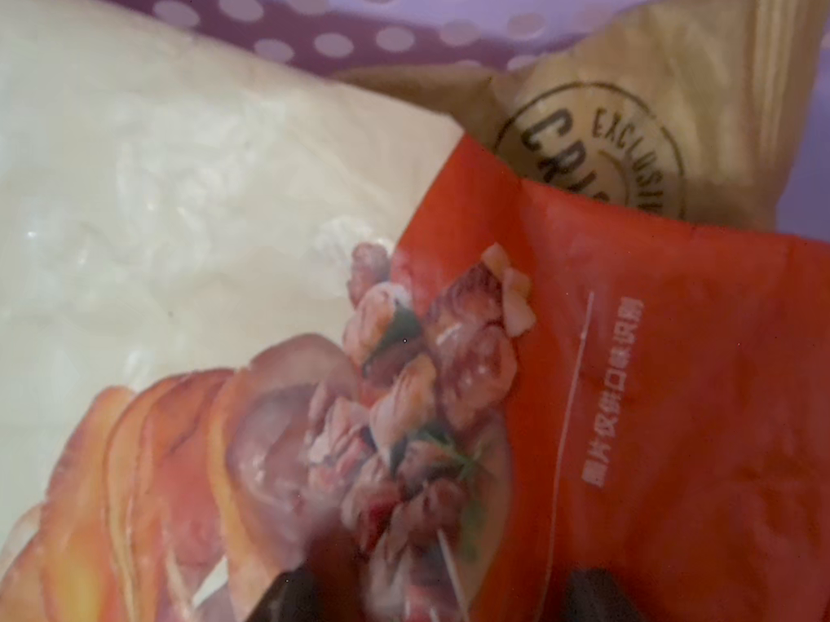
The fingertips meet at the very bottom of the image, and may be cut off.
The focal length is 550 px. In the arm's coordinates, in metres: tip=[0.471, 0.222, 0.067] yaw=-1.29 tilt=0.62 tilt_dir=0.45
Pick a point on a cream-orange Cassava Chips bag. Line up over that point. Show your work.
Cream-orange Cassava Chips bag: at (135, 310)
Spot straight below the gripper: (460, 603)
Error right in the image ≈ -0.064 m
Error up in the image ≈ 0.048 m
Image right, in the arm's axes = (cos(yaw), sin(yaw)) = (cos(-1.29), sin(-1.29)) = (0.277, -0.961)
Image up, in the arm's axes = (-sin(yaw), cos(yaw)) = (0.961, 0.277)
Move = error right × image right + error up × image up = -0.064 × (0.277, -0.961) + 0.048 × (0.961, 0.277) = (0.028, 0.075) m
New position = tip + move = (0.471, 0.222) + (0.028, 0.075) = (0.499, 0.297) m
Distance to move = √(0.028² + 0.075²) = 0.080 m
Lined up already (within 0.02 m)? 0.080 ≥ 0.02, so no
